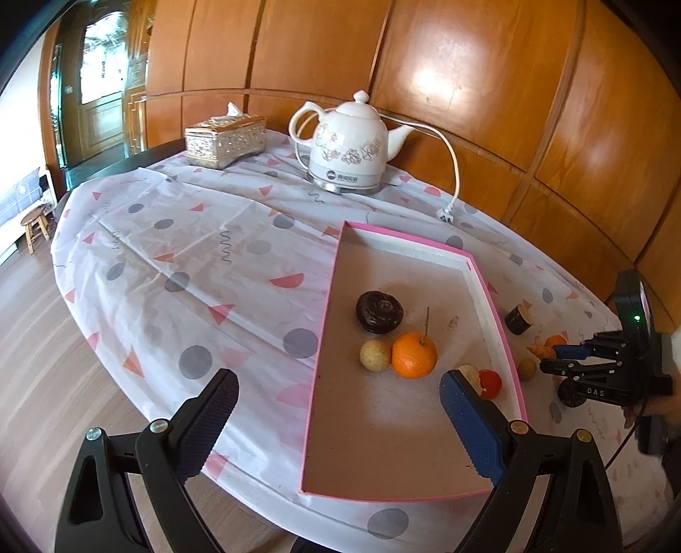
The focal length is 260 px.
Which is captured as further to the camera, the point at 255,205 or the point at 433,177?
the point at 433,177

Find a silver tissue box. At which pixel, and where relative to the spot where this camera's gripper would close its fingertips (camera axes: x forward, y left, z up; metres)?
[226, 138], offset (0.310, 0.235, 0.366)

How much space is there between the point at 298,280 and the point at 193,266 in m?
0.124

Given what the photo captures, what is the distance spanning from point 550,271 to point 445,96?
0.428 m

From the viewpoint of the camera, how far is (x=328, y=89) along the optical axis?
48.5cm

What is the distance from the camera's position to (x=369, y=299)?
243mm

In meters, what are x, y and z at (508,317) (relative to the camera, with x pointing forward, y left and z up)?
(0.304, -0.234, -0.028)

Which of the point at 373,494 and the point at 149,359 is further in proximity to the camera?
the point at 149,359

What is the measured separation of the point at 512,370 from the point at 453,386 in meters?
0.168

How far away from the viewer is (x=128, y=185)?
1.269 feet

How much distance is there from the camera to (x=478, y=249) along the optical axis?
38.6 cm

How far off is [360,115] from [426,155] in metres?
0.187

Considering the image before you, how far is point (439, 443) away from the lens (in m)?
0.179

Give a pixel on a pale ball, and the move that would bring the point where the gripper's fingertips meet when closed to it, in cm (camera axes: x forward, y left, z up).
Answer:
(375, 355), offset (7.3, -3.0, -1.3)

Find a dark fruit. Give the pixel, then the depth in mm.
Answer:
(380,312), 236 mm

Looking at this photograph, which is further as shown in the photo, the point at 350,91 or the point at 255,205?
the point at 350,91

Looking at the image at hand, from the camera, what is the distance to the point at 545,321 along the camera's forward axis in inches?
13.24

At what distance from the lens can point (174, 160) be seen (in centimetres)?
50.0

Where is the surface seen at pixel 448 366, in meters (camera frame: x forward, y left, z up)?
(0.233, -0.107, -0.069)

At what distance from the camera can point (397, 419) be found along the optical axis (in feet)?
0.621

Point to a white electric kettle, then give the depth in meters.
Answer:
(347, 147), 0.399 meters
